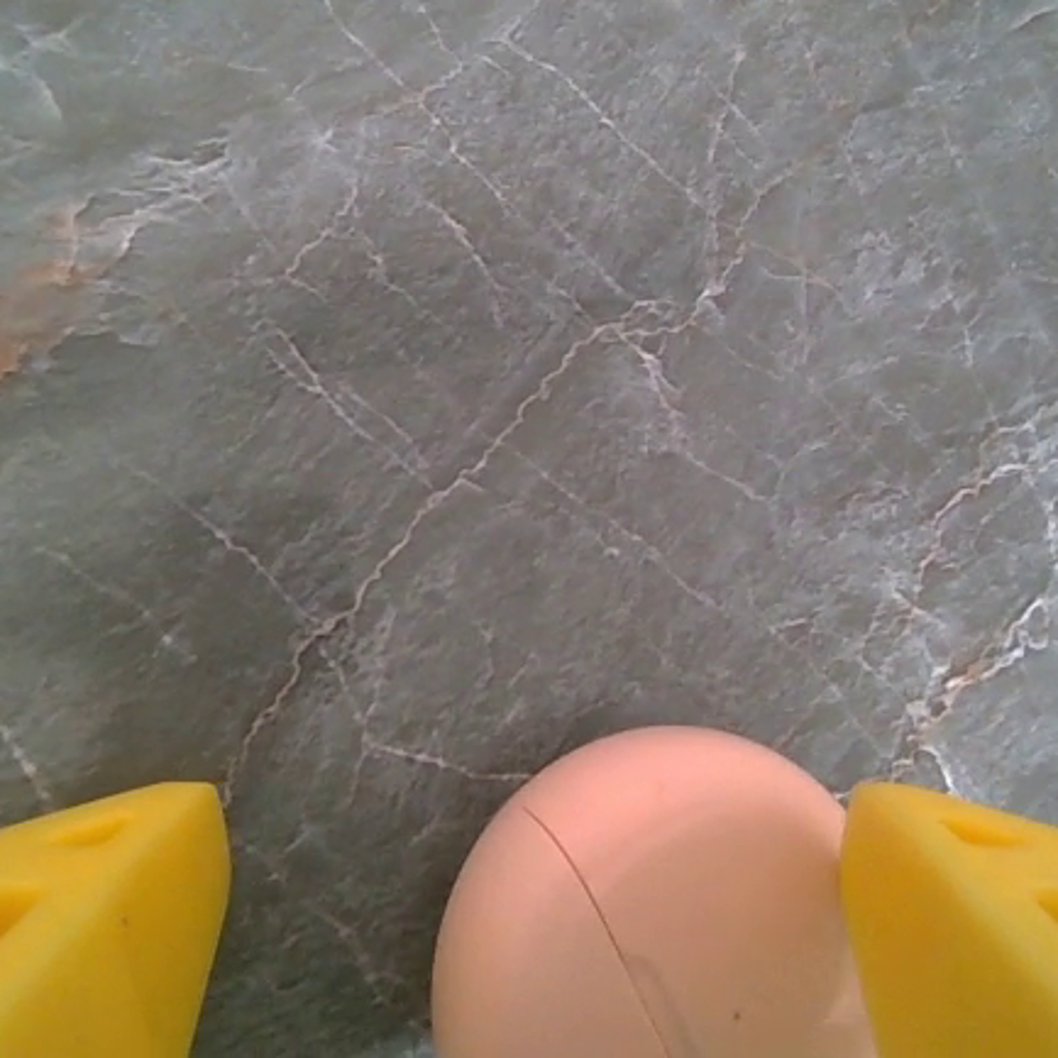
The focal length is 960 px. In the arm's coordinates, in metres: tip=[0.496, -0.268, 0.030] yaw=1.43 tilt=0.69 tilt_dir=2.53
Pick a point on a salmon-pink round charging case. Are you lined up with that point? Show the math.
Salmon-pink round charging case: at (641, 897)
Spot straight below the gripper: (530, 829)
Offset right in the image ≈ 0.008 m
Offset up in the image ≈ -0.005 m
Image right, in the arm's axes = (cos(yaw), sin(yaw)) = (cos(1.43), sin(1.43)) = (0.140, 0.990)
Image up, in the arm's axes = (-sin(yaw), cos(yaw)) = (-0.990, 0.140)
Move = offset right × image right + offset up × image up = 0.008 × (0.140, 0.990) + (-0.005) × (-0.990, 0.140) = (0.006, 0.007) m
New position = tip + move = (0.496, -0.268) + (0.006, 0.007) = (0.502, -0.261) m
Distance to move = √(0.006² + 0.007²) = 0.009 m
Lined up (within 0.02 m)? 0.009 < 0.02, so yes
